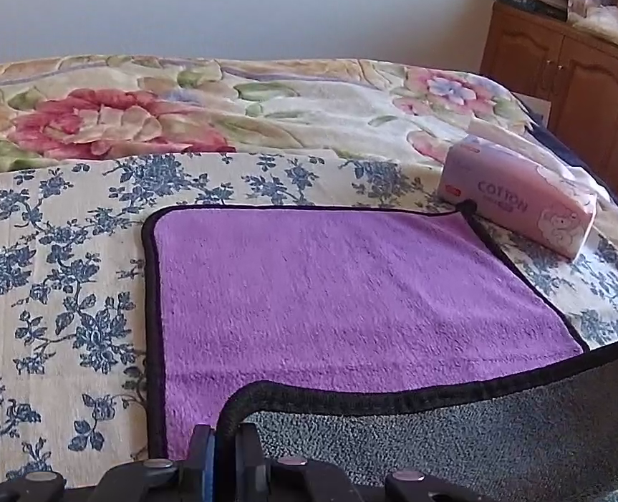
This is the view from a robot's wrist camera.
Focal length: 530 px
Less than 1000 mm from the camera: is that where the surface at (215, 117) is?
Yes.
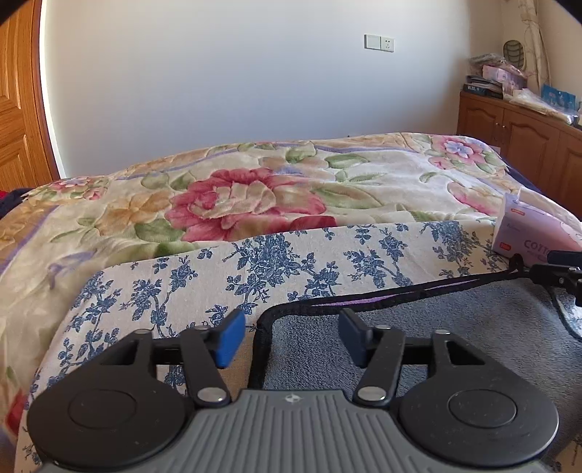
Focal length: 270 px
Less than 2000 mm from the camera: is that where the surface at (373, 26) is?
Yes.
